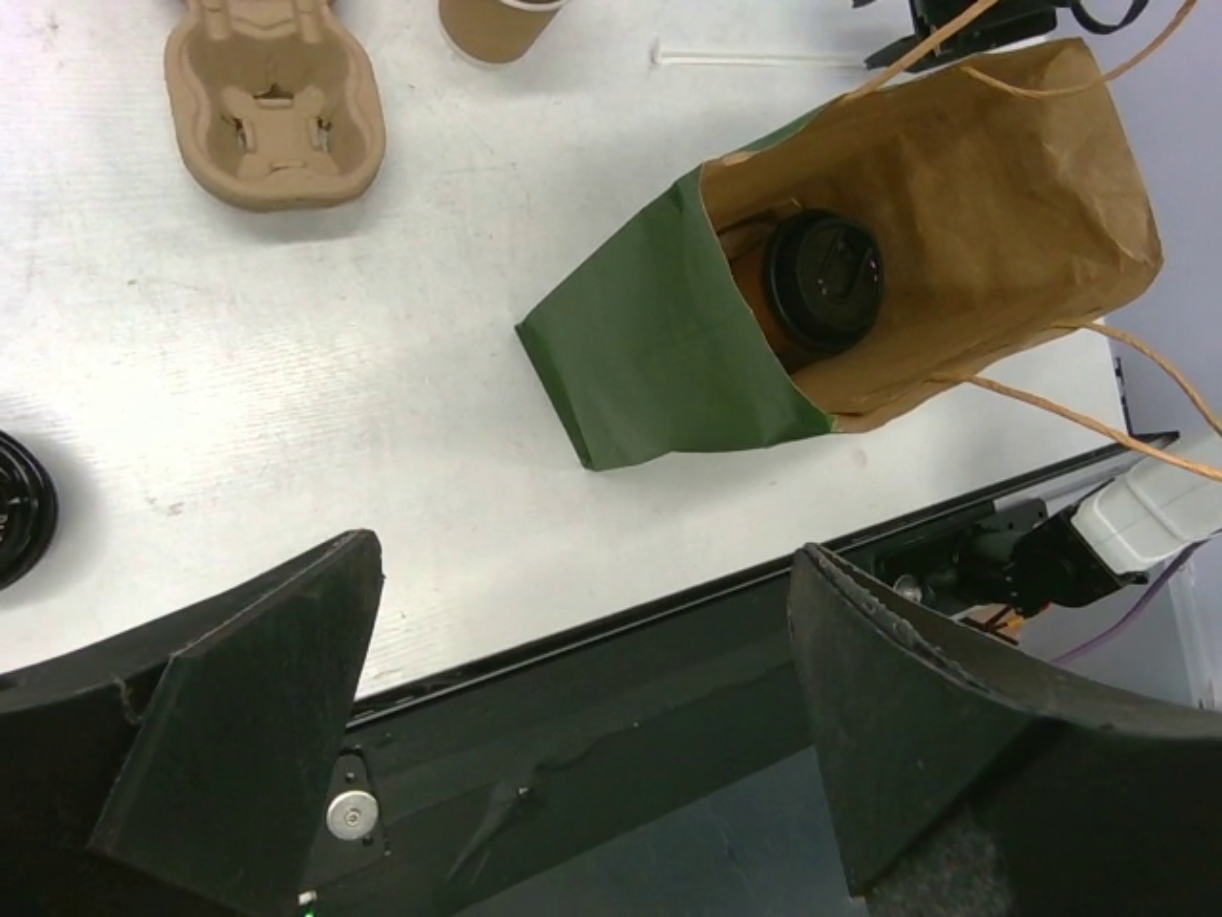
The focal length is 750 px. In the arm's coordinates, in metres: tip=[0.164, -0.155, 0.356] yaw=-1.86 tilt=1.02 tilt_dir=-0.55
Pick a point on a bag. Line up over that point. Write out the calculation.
Bag: at (1003, 201)
Spot straight below the gripper: (388, 531)
Offset right in the image ≈ 0.280 m
Offset up in the image ≈ 0.176 m
Image right, in the arm's axes = (cos(yaw), sin(yaw)) = (cos(-1.86), sin(-1.86)) = (-0.285, -0.958)
Image up, in the arm's axes = (-sin(yaw), cos(yaw)) = (0.958, -0.285)
Move = offset right × image right + offset up × image up = 0.280 × (-0.285, -0.958) + 0.176 × (0.958, -0.285) = (0.089, -0.318) m
Target = tip + move = (0.164, -0.155) + (0.089, -0.318) = (0.253, -0.473) m
Distance to move = √(0.089² + (-0.318)²) = 0.330 m
Lined up to begin with (within 0.02 m)? 0.330 ≥ 0.02, so no
